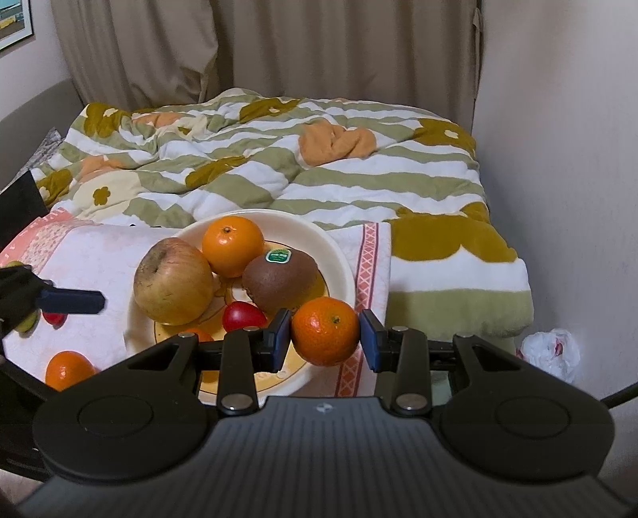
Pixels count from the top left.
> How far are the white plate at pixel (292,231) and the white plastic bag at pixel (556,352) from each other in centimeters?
55.0
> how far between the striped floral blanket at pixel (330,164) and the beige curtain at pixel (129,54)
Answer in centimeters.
123.3
